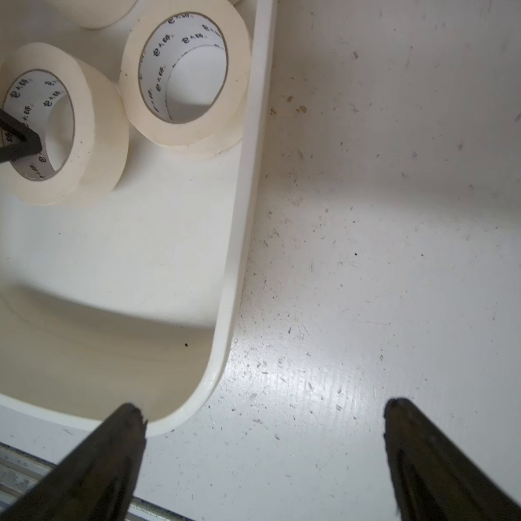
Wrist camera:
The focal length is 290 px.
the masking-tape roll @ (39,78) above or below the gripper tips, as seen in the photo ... above
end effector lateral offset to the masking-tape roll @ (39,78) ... 193mm left
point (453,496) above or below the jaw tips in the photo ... below
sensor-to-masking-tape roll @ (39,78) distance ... 251mm
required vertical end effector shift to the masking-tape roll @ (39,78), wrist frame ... 104mm up
